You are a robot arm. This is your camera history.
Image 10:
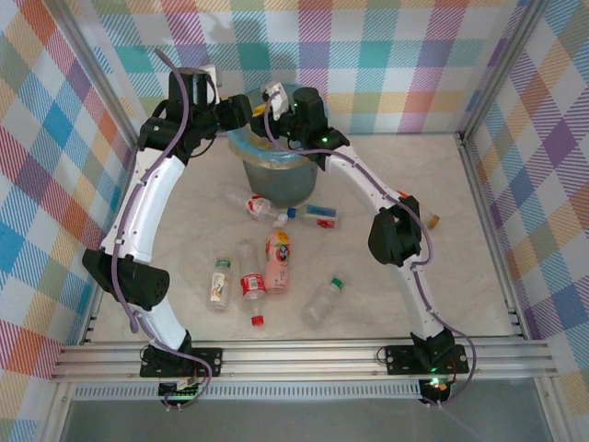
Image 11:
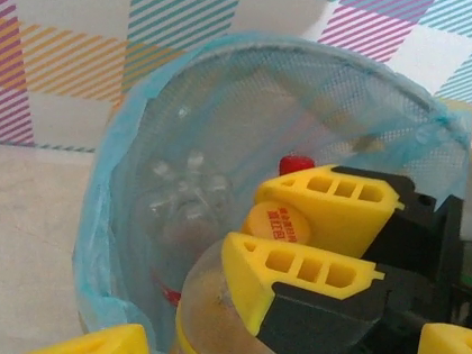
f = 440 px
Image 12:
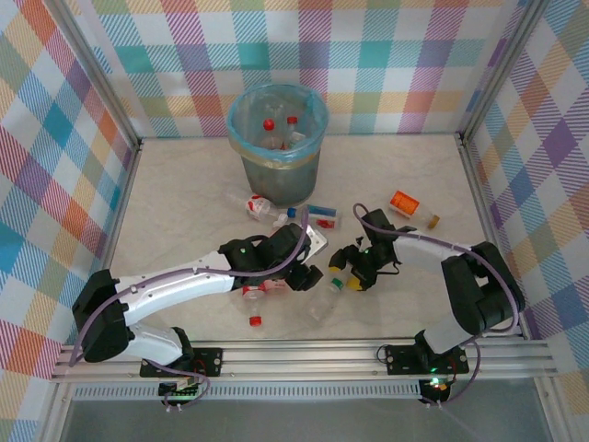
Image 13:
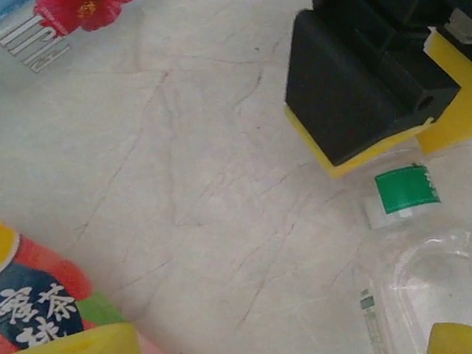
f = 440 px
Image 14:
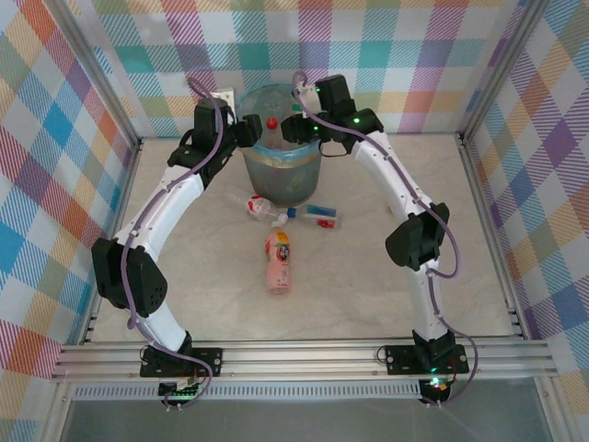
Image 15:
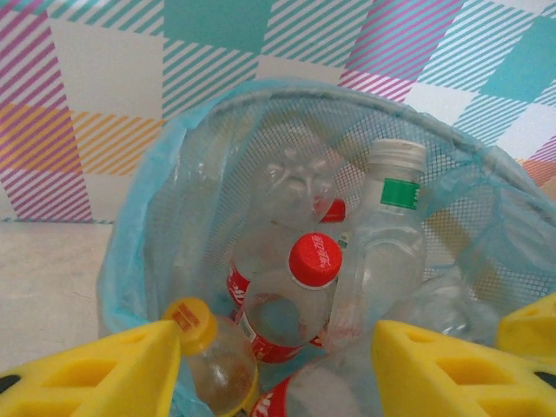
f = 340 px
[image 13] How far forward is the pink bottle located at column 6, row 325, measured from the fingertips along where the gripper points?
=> 2.4 inches
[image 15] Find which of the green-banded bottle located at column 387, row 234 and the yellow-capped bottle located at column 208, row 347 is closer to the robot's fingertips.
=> the yellow-capped bottle
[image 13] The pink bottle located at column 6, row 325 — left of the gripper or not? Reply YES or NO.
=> YES
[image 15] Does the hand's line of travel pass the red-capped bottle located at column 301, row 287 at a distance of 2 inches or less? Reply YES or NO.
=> NO
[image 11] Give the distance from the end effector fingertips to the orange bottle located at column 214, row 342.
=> 5.6 inches
